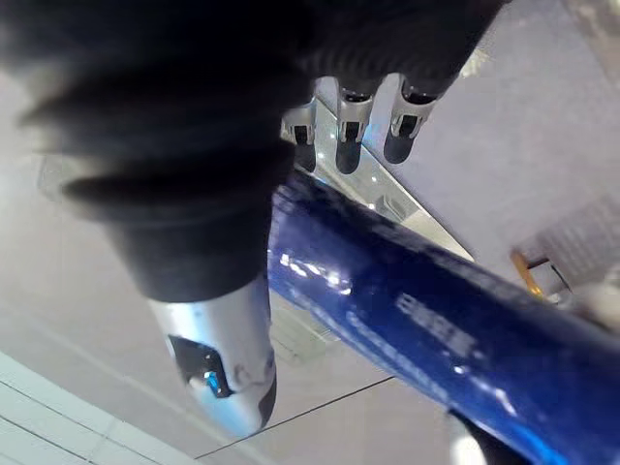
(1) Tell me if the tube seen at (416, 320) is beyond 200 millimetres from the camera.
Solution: No.
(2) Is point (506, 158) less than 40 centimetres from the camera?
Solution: No.
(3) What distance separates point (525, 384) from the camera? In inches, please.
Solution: 2.5 inches.
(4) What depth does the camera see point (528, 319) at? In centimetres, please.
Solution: 7.1 centimetres.
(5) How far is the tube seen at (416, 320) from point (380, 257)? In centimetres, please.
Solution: 2.0 centimetres.
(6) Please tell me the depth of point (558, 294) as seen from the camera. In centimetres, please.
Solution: 60.7 centimetres.
